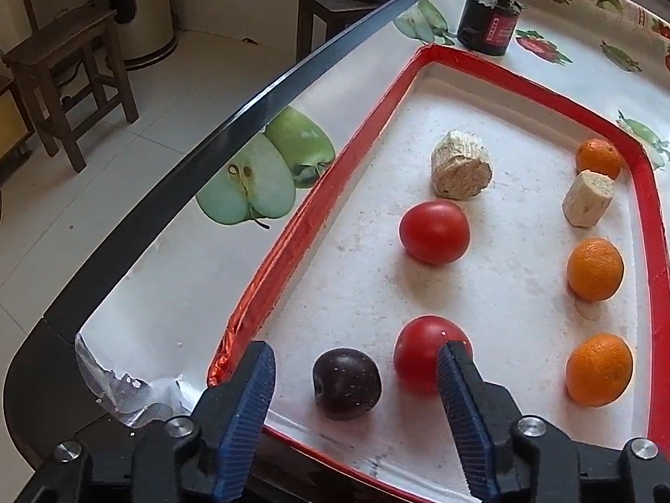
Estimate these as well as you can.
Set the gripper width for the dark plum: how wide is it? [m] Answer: It's about 0.025 m across.
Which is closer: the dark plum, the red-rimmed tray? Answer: the dark plum
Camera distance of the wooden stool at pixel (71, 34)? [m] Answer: About 0.901 m from the camera.
